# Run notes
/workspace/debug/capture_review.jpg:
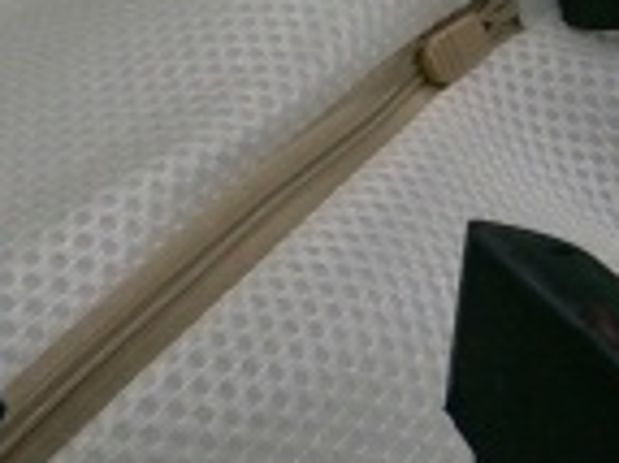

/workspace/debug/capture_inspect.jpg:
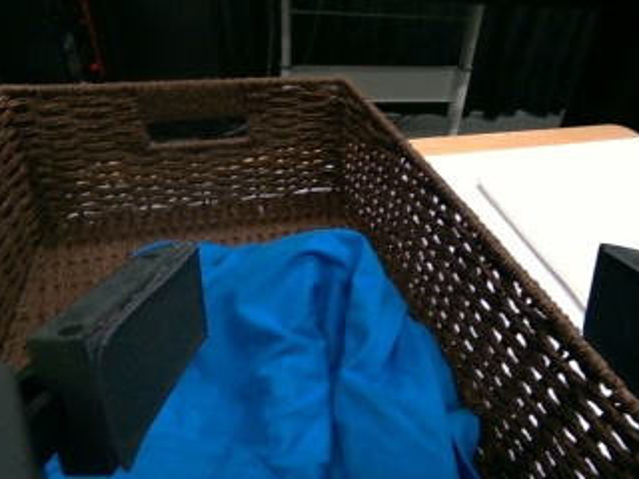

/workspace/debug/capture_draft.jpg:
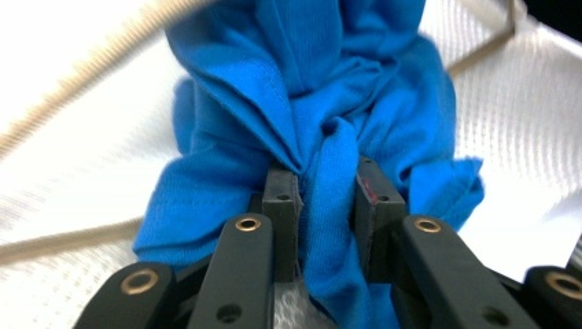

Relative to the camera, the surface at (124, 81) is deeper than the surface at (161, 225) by 7.1 cm.
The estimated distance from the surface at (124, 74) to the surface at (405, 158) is 14.6 cm.
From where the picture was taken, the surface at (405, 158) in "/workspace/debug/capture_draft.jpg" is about 10.5 cm away.
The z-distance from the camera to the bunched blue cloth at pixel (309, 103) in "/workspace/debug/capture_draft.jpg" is 9.6 cm.
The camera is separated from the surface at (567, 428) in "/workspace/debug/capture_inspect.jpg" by 16.0 cm.
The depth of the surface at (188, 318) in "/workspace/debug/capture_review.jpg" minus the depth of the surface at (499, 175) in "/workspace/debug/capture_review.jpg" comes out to -4.5 cm.
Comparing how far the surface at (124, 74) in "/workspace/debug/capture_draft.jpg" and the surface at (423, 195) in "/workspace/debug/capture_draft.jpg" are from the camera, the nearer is the surface at (423, 195) in "/workspace/debug/capture_draft.jpg".
